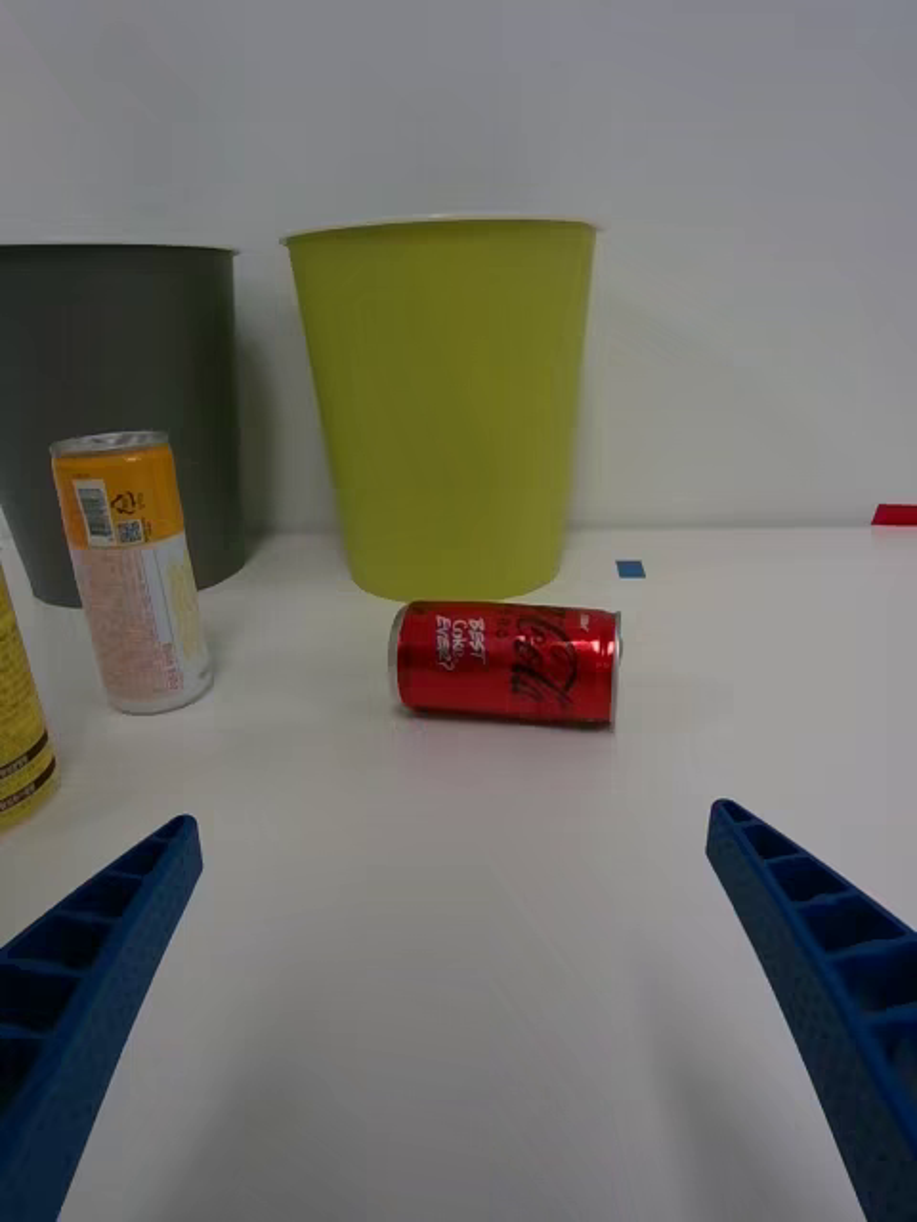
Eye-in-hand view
> Camera-to-red can at x=505, y=663 range? Use inches.
13.2 inches
> How wide does the hand have to open to take the red can at x=505, y=663? Use inches.
2.2 inches
> Report the longest visible dimension of the red can at x=505, y=663. Use inches.
3.9 inches
